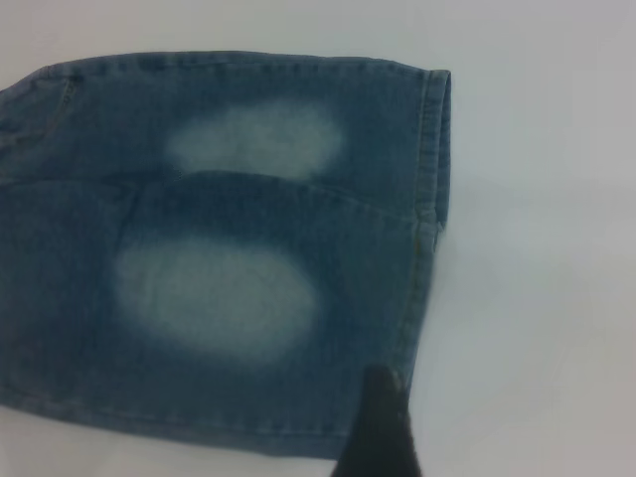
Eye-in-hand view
[request] How far from the camera would you say pixel [578, 310] is? Roughly is fine.
[reply] 18 inches.
[request] Find the depth of pixel [323, 414]. Roughly is fine.
[reply] 17 inches.
[request] What's the depth to pixel [25, 79]? Roughly is fine.
[reply] 25 inches.
[request] What's the camera's distance to pixel [133, 23]? Roughly is fine.
[reply] 27 inches.
[request] Next, the distance between pixel [383, 342] and pixel [323, 414]. Roughly is fine.
[reply] 3 inches.
[request] What's farther from the viewpoint: pixel [542, 136] or pixel [383, 342]?
[reply] Pixel [542, 136].
[request] Depth of pixel [208, 80] from the viewer? Roughly is fine.
[reply] 23 inches.
